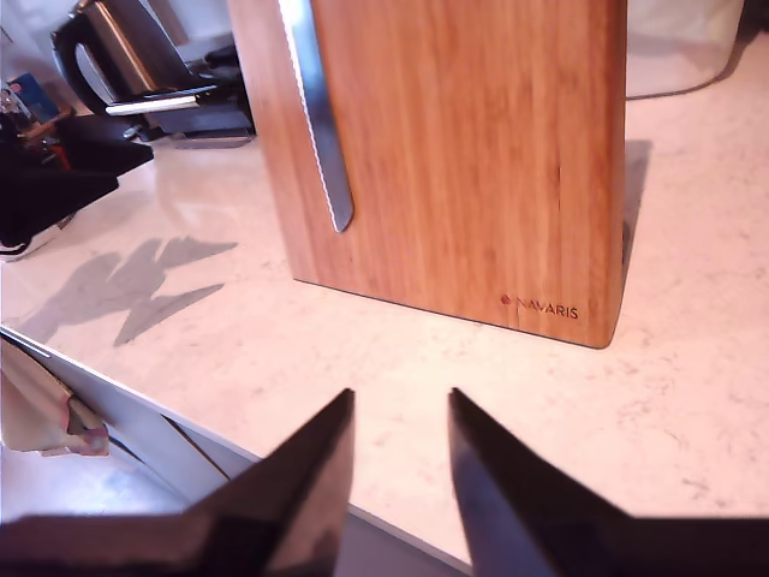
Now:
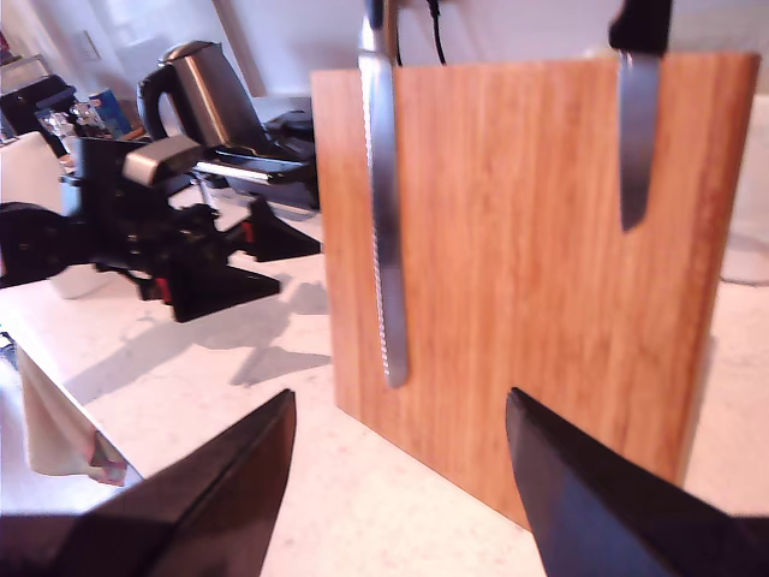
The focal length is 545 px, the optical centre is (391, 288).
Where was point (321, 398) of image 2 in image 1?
[278, 277]
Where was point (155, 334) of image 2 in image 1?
[103, 267]
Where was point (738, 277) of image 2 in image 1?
[663, 88]
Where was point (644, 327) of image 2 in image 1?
[559, 50]
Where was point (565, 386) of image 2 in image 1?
[497, 150]
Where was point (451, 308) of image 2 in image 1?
[380, 113]
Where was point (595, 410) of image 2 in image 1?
[528, 162]
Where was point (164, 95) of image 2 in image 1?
[80, 47]
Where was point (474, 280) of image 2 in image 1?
[395, 71]
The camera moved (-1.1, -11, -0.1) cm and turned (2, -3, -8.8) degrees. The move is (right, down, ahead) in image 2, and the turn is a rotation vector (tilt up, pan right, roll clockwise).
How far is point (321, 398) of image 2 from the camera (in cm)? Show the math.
Match in image 1: (278, 277)
Lens distortion: small
Corrected for the turn = (278, 277) rotated by (-2, 3, 8.8) degrees = (309, 281)
Parallax in y = 281 - 398 = -117 px
Pixels from centre = 281 - 288 = -7 px
Depth = (focal length * move down - pixels from centre * move ahead) / parallax = (545 * (-11) - (-7) * (-0.1)) / (-117) = (-5995 - 0.7) / (-117) = -5995.7 / (-117) = 51.2 cm
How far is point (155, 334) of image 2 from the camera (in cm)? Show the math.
Match in image 1: (103, 267)
Lens distortion: small
Corrected for the turn = (103, 267) rotated by (-2, 3, 8.8) degrees = (144, 246)
Parallax in y = 246 - 334 = -88 px
Pixels from centre = 246 - 288 = -42 px
Depth = (focal length * move down - pixels from centre * move ahead) / parallax = (545 * (-11) - (-42) * (-0.1)) / (-88) = (-5995 - 4.2) / (-88) = -5999.2 / (-88) = 68.2 cm
